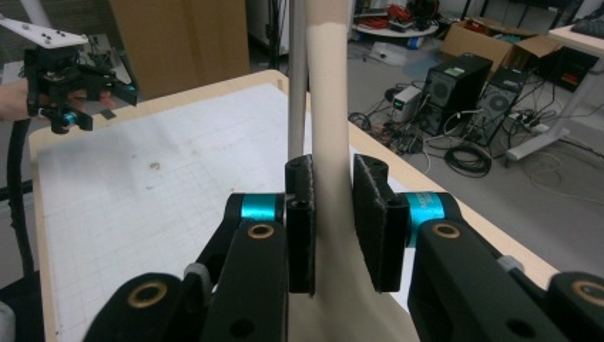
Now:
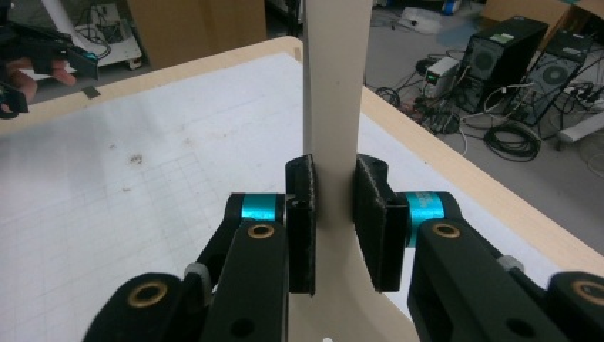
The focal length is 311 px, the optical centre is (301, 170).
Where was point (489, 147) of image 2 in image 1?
[449, 165]
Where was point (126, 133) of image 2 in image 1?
[144, 146]
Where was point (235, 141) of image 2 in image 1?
[233, 152]
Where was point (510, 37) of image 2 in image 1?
[461, 71]
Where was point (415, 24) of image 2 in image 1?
[384, 57]
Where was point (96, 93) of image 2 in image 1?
[112, 115]
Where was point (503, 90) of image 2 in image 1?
[458, 115]
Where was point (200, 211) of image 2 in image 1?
[209, 202]
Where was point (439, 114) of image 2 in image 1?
[405, 136]
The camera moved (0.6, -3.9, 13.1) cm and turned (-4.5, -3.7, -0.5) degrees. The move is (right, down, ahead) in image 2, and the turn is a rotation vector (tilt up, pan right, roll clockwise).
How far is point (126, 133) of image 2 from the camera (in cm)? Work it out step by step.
Same point in image 1: (144, 146)
Lens distortion: small
Corrected for the turn = (144, 146) rotated by (4.5, 3.7, 0.5) degrees = (167, 121)
Shift in x = 167 - 126 = 41 px
Pixels from centre = 167 - 301 = -134 px
Depth = (focal length · move right - pixels from centre · move ahead) / shift = (311 · 0.6 - (-134) · 13.1) / 41 = (186.6 - (-1755.4)) / 41 = 1942 / 41 = 47.4 cm
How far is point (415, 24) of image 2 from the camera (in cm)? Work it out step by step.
Same point in image 1: (384, 57)
Lens distortion: small
Corrected for the turn = (384, 57) rotated by (4.5, 3.7, 0.5) degrees = (410, 27)
Shift in x = 410 - 415 = -5 px, too small to triangulate
Depth ≈ 230.9 cm
